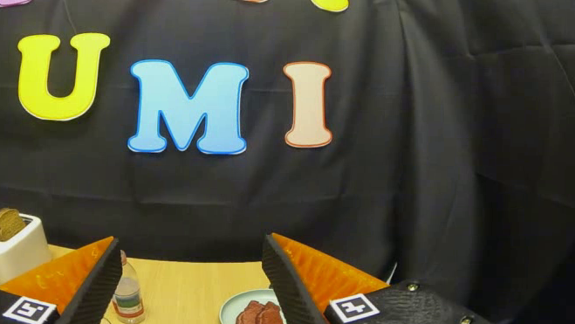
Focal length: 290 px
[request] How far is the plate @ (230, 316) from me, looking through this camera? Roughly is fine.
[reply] The camera is 52 cm from the plate @ (230, 316).
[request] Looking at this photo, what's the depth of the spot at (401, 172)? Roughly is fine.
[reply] I'd estimate 97 cm.
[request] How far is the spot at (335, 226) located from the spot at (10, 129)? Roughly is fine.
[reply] That's roughly 114 cm.
